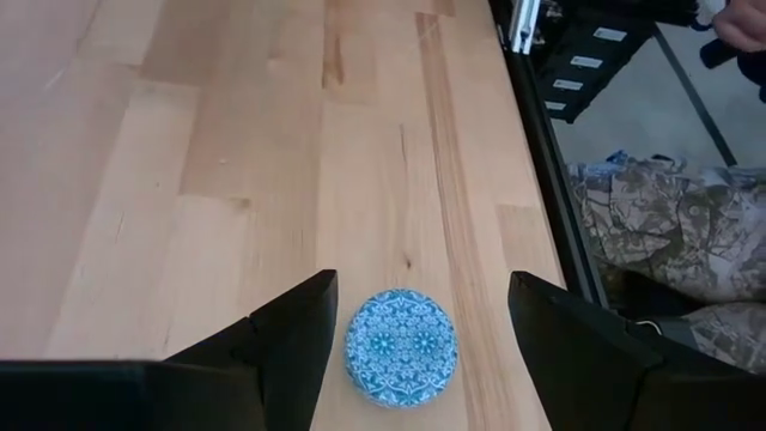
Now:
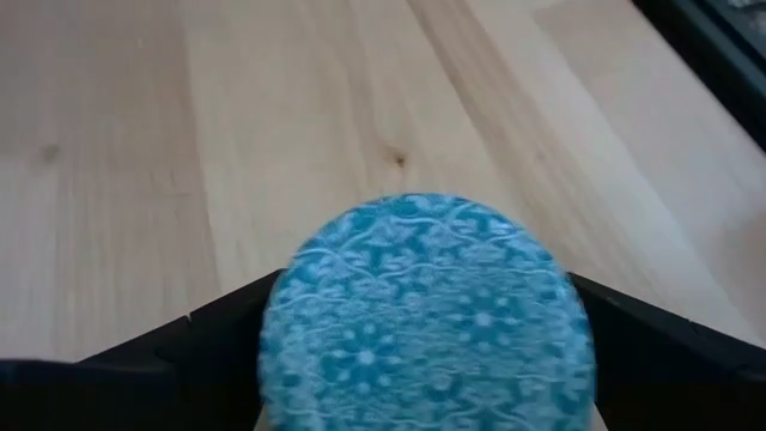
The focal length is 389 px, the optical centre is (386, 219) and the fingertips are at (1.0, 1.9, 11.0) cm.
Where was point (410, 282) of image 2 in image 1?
[403, 323]
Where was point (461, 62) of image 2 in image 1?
[452, 221]
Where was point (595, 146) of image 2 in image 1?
[499, 288]
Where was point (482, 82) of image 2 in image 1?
[459, 235]
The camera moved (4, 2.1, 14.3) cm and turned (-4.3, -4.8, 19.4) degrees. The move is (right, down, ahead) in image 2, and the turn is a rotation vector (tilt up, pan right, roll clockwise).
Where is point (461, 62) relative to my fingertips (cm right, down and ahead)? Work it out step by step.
Same point in image 1: (452, 221)
Lens distortion: small
With the camera's turn undone = (452, 221) rotated by (4.3, 4.8, -19.4) degrees = (478, 164)
Disparity in y = 164 - 62 = 102 px
Pixels from centre = 164 - 219 = -55 px
Depth = (focal length · move down - pixels from centre · move ahead) / disparity = (389 · 2.1 - (-55) · 14.3) / 102 = (816.9 - (-786.5)) / 102 = 1603.4 / 102 = 15.7 cm
Right of the camera = (x - centre x) · depth / focal length = (461 - 386) · 15.7 / 389 = 3.0 cm
Down from the camera = (y - centre y) · depth / focal length = (62 - 219) · 15.7 / 389 = -6.3 cm
Offset = (right, down, depth) - fingertips = (3.0, -6.3, 15.7) - (1.0, 1.9, 11.0) = (2.0, -8.2, 4.7) cm
If I closed now, would that point be between the fingertips? no
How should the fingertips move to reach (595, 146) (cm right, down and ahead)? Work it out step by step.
Same point in image 1: (499, 288)
Lens distortion: small
With the camera's turn undone = (499, 288) rotated by (4.3, 4.8, -19.4) degrees = (546, 213)
Disparity in y = 213 - 146 = 67 px
Pixels from centre = 213 - 219 = -6 px
Depth = (focal length · move down - pixels from centre · move ahead) / disparity = (389 · 2.1 - (-6) · 14.3) / 67 = (816.9 - (-85.8)) / 67 = 902.7 / 67 = 13.5 cm
Right of the camera = (x - centre x) · depth / focal length = (595 - 386) · 13.5 / 389 = 7.3 cm
Down from the camera = (y - centre y) · depth / focal length = (146 - 219) · 13.5 / 389 = -2.5 cm
Offset = (right, down, depth) - fingertips = (7.3, -2.5, 13.5) - (1.0, 1.9, 11.0) = (6.3, -4.4, 2.5) cm
If I closed now, would that point be between the fingertips? no
